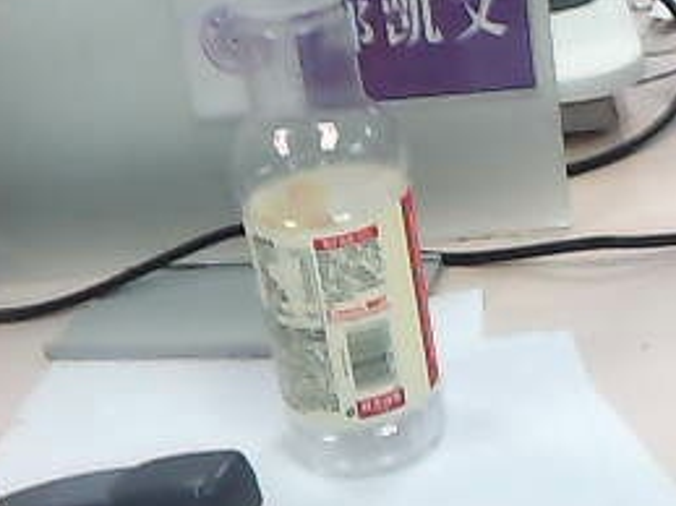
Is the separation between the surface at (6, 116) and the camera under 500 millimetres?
no

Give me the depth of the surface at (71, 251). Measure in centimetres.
68.2 centimetres

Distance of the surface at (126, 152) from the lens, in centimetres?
64.7 centimetres

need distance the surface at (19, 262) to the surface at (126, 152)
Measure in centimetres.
9.8 centimetres

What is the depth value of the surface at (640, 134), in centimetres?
71.8 centimetres

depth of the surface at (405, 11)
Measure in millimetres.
582 millimetres

